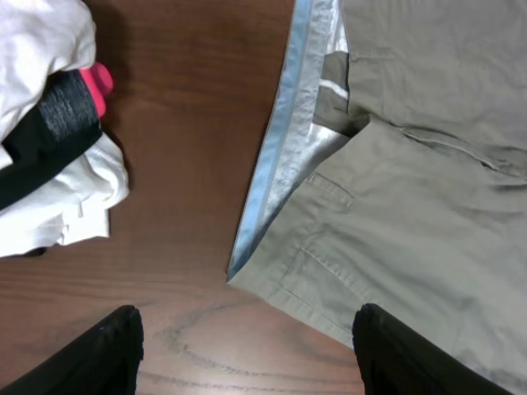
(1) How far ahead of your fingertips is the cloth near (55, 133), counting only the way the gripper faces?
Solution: 7.3 inches.
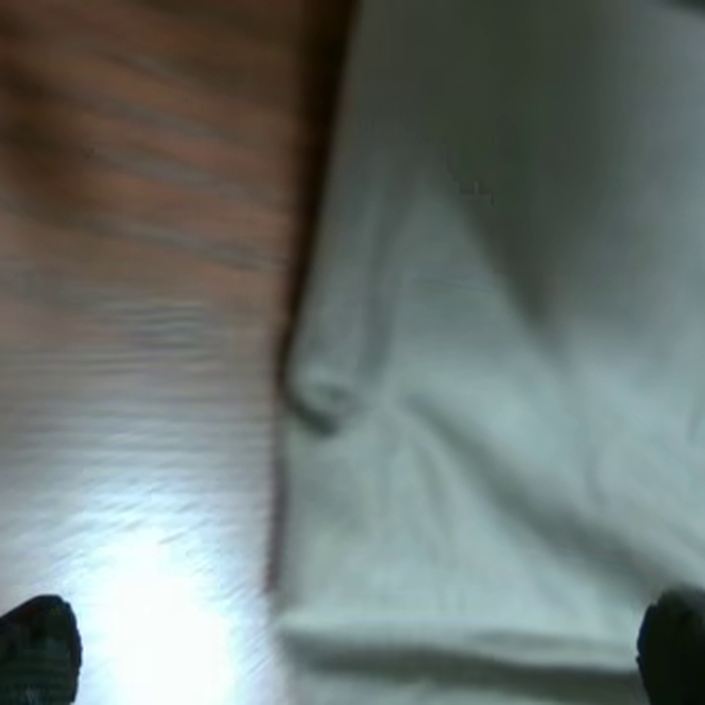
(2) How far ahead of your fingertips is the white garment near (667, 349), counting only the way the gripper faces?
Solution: 4.6 inches.
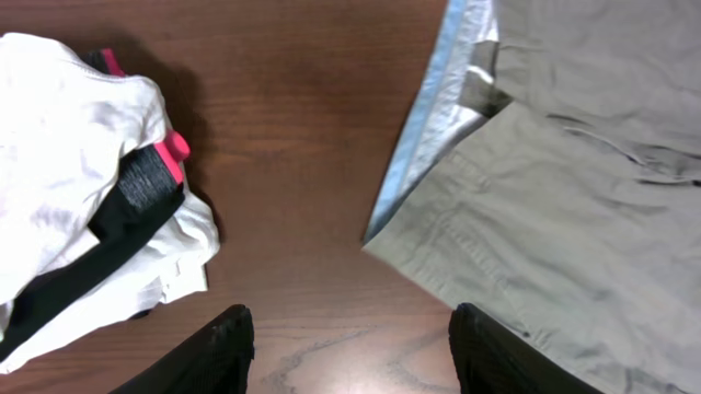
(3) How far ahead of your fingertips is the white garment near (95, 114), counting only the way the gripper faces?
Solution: 7.1 inches.
